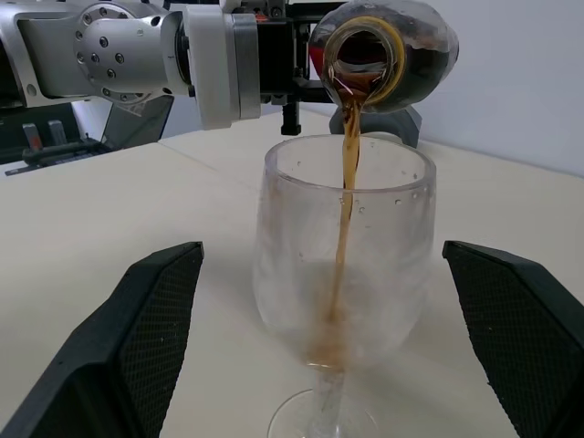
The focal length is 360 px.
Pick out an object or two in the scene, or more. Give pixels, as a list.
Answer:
- drink (346, 228)

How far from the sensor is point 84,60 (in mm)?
207

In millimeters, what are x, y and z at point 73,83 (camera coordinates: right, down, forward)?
(-131, -82, 217)

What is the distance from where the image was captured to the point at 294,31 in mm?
171

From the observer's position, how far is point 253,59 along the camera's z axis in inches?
6.64

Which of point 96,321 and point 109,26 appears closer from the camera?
point 96,321

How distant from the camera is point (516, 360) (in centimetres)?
7.2

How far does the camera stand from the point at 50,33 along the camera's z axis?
20.5cm

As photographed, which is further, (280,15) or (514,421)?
(280,15)

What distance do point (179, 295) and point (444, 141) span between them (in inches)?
25.98

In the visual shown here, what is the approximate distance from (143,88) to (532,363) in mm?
222

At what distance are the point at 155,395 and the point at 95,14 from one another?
209mm

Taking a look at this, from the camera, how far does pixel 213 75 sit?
16.8cm

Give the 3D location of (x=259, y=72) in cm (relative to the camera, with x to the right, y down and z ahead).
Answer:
(-1.5, -7.4, 18.4)

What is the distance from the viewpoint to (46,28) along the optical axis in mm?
204

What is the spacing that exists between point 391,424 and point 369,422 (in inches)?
0.54

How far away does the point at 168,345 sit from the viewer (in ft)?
0.244
